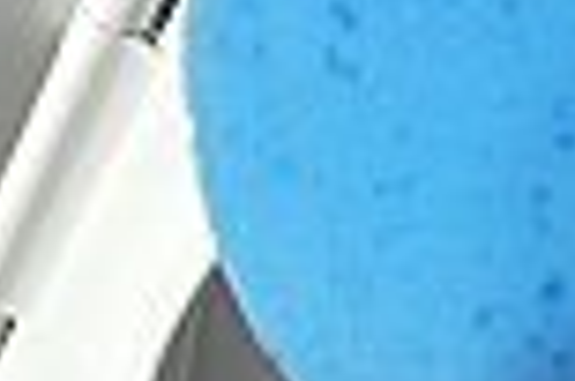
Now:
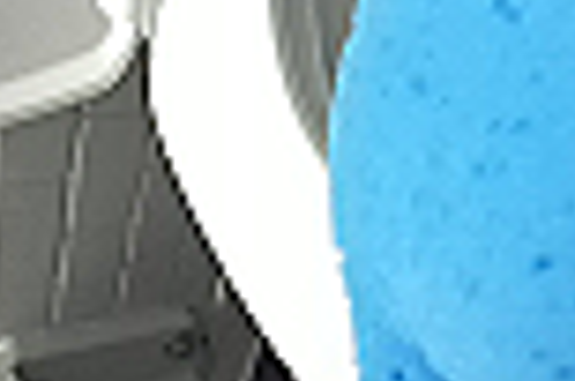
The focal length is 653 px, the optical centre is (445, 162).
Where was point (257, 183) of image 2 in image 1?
out of view
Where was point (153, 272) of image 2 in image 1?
out of view
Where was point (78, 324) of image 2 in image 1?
out of view
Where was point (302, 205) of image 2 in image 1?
out of view
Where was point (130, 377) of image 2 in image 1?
out of view
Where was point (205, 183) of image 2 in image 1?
out of view
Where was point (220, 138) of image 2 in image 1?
out of view
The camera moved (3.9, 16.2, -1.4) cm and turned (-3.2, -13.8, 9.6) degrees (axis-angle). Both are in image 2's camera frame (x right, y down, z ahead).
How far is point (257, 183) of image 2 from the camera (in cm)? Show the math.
Same point in image 1: out of view, so can't triangulate
Depth by eye: about 28.0 cm
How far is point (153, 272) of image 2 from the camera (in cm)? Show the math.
Same point in image 1: out of view, so can't triangulate
Depth by eye: about 84.9 cm
